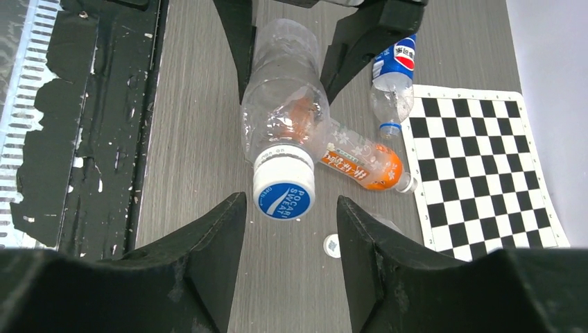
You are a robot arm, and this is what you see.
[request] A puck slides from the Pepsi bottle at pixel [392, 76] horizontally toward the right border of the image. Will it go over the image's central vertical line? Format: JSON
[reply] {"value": "no"}
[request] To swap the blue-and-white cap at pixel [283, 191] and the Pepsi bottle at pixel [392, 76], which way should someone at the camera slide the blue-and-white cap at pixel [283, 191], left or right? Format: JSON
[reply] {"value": "right"}
